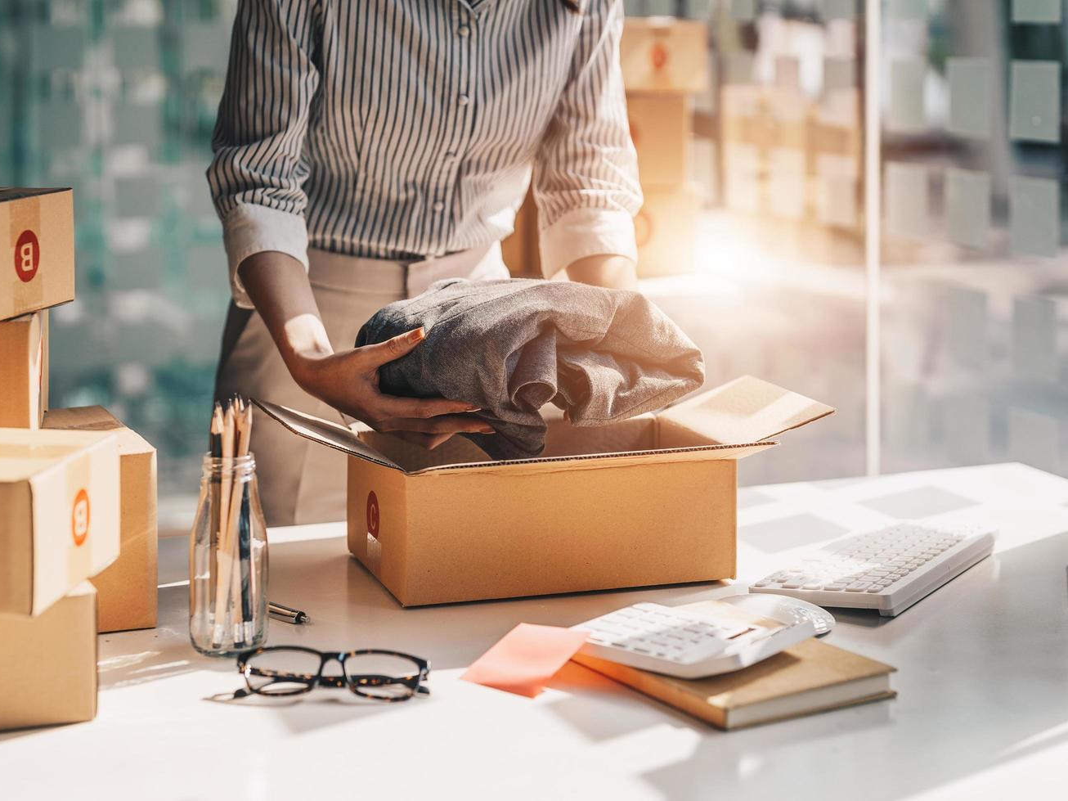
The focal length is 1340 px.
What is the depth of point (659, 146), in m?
2.54
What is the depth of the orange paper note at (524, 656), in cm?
98.2
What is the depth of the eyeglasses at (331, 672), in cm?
96.5
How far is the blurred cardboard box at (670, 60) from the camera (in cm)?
252.0
